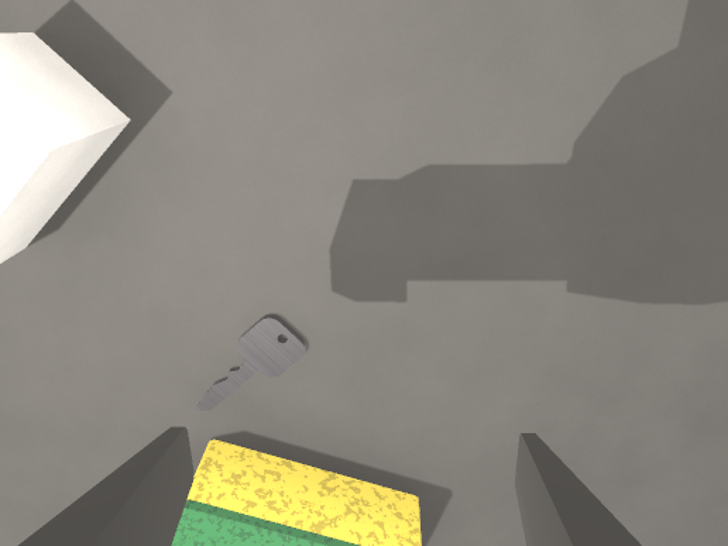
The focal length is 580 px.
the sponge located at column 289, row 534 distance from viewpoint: 218 mm.
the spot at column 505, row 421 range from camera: 240 mm.
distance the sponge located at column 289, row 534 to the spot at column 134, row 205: 134 mm.
